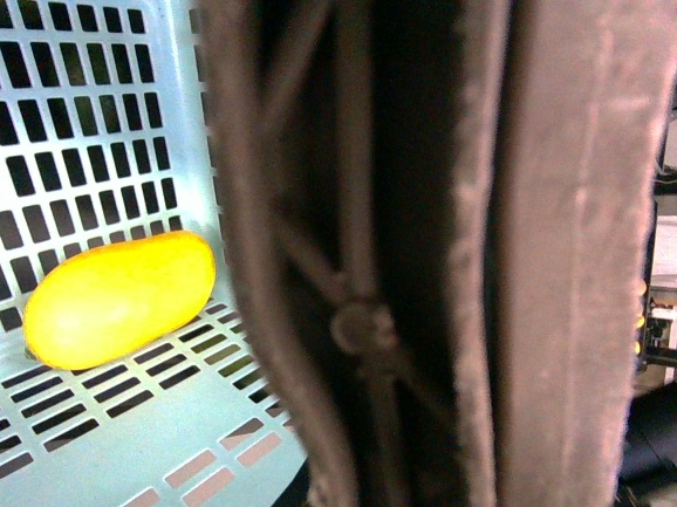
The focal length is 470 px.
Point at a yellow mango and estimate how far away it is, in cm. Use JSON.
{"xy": [117, 299], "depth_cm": 25.8}
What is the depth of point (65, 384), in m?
0.26
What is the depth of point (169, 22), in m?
0.27
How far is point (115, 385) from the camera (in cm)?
26.0
